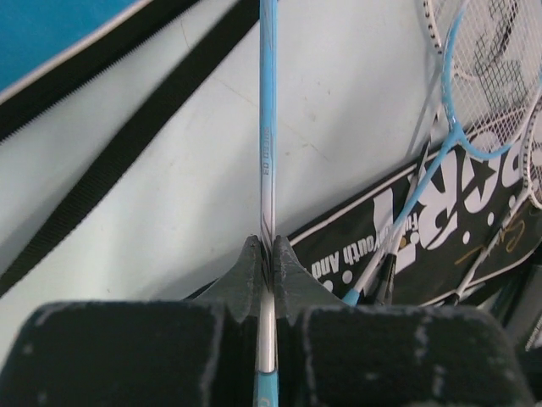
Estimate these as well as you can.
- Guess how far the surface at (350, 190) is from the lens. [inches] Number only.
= 12.2
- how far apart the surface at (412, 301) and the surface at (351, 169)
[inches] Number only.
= 7.4
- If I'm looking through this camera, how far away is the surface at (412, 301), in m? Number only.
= 0.386
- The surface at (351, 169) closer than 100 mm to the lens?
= No.
